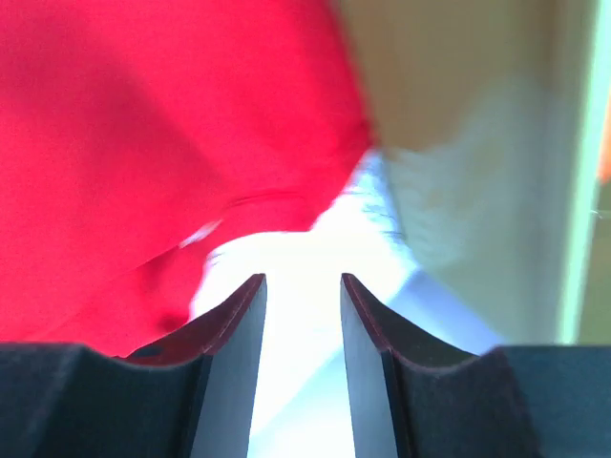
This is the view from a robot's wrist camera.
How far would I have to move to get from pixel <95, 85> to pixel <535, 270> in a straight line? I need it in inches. Taking depth into account, pixel <95, 85> and pixel <535, 270> are 9.0 inches apart.
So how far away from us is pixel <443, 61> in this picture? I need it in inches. Relative to the camera, pixel <443, 61> sits at a depth of 6.4 inches.
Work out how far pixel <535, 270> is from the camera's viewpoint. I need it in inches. The depth of pixel <535, 270> is 7.2 inches.
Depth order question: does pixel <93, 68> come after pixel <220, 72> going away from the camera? nope
